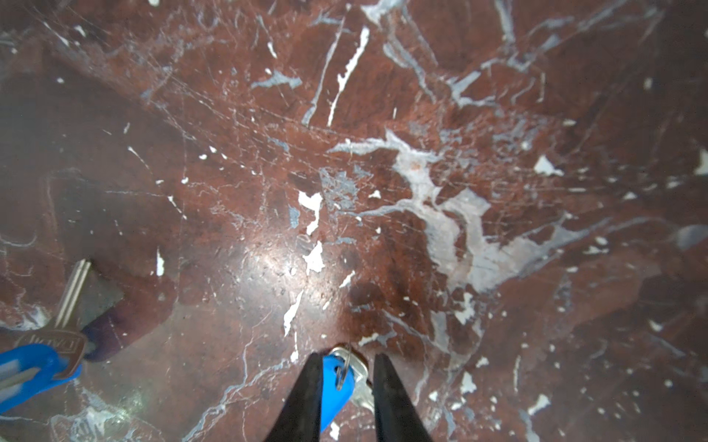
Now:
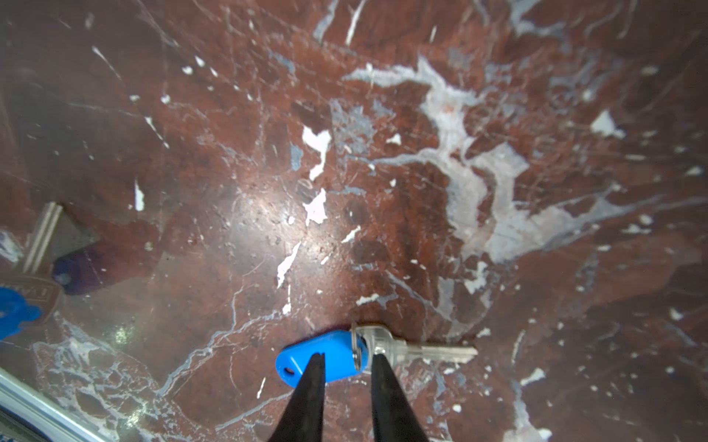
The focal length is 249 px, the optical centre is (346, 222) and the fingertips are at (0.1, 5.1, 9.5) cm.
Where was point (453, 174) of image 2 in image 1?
[428, 218]
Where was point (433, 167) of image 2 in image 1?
[411, 214]
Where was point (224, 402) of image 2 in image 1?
out of view
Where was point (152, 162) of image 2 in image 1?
[172, 232]
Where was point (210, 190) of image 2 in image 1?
[222, 252]
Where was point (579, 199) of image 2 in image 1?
[540, 228]
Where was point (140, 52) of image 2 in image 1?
[165, 147]
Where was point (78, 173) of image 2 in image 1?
[108, 248]
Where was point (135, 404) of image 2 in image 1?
out of view
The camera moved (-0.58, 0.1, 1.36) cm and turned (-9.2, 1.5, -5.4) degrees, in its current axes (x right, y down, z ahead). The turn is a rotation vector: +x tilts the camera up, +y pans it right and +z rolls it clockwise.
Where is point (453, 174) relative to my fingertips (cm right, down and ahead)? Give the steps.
In image 1: (428, 218)
Lens distortion: small
With the camera's turn undone = (428, 218) rotated by (9.2, -1.5, 5.4) degrees = (424, 185)
Parallax in x = 424 - 453 = -29 px
Pixels from centre = 424 - 346 = 78 px
Depth = (focal length * move right - pixels from centre * move ahead) / parallax = (249 * (-0.58) - 78 * 1.36) / (-29) = (-144.42 - 106.08) / (-29) = -250.5 / (-29) = 8.6 cm
Right of the camera = (x - centre x) * depth / focal length = (453 - 346) * 8.6 / 249 = 3.7 cm
Down from the camera = (y - centre y) * depth / focal length = (174 - 222) * 8.6 / 249 = -1.7 cm
Offset = (right, down, depth) - fingertips = (3.7, -1.7, 8.6) - (0.1, 5.1, 9.5) = (3.6, -6.8, -0.9) cm
Between the fingers? no
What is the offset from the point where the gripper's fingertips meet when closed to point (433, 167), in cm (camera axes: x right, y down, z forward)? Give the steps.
In image 1: (411, 214)
Lens distortion: small
With the camera's turn undone = (411, 214) rotated by (9.2, -1.5, 5.4) degrees = (407, 180)
Parallax in x = 407 - 433 = -26 px
Pixels from centre = 407 - 346 = 61 px
Depth = (focal length * move right - pixels from centre * move ahead) / parallax = (249 * (-0.58) - 61 * 1.36) / (-26) = (-144.42 - 82.96) / (-26) = -227.38 / (-26) = 8.7 cm
Right of the camera = (x - centre x) * depth / focal length = (433 - 346) * 8.7 / 249 = 3.0 cm
Down from the camera = (y - centre y) * depth / focal length = (167 - 222) * 8.7 / 249 = -1.9 cm
Offset = (right, down, depth) - fingertips = (3.0, -1.9, 8.7) - (0.1, 5.1, 9.5) = (2.9, -7.0, -0.8) cm
Between the fingers? no
